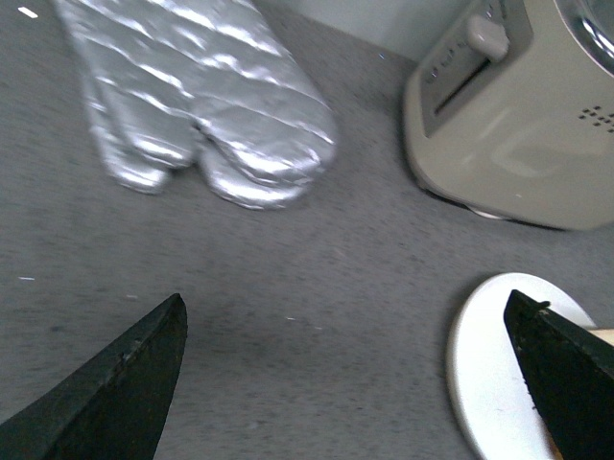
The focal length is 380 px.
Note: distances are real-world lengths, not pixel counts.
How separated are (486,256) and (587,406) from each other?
32.6cm

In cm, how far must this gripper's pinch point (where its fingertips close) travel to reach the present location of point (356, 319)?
20.3

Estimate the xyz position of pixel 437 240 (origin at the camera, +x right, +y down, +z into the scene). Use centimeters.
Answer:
(12.4, 0.4, 36.2)

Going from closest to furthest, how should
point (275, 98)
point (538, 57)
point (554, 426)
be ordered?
point (554, 426) < point (538, 57) < point (275, 98)

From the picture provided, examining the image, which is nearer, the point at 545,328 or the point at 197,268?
the point at 545,328

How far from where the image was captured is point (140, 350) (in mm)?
77

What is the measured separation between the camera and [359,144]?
0.375 meters

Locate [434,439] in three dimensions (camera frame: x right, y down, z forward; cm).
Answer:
(9.4, 15.1, 28.1)

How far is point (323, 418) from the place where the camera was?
0.847 ft

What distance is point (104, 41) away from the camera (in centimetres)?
27.3

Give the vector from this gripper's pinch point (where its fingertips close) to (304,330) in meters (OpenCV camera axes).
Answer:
(-0.012, 0.050, 0.176)

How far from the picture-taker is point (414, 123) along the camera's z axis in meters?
0.359

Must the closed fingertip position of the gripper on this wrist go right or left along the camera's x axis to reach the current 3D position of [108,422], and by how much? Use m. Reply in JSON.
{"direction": "left", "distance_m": 0.046}

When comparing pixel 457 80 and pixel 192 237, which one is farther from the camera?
pixel 457 80

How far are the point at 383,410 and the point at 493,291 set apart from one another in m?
0.154

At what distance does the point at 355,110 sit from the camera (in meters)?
0.392

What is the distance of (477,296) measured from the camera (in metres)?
0.336

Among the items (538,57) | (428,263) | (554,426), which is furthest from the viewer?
(428,263)

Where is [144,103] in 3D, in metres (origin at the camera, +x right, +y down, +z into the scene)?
(-0.109, -0.089, 0.256)

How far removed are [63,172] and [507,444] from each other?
0.384 meters

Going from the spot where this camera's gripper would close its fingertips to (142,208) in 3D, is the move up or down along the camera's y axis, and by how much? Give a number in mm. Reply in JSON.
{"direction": "up", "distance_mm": 38}

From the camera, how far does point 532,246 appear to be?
407mm

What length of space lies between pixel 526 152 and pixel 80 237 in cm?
33.3

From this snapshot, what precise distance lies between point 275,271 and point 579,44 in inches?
9.55

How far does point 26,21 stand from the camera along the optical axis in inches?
11.79

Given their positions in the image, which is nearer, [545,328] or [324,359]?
[545,328]

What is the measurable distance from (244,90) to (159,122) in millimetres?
75
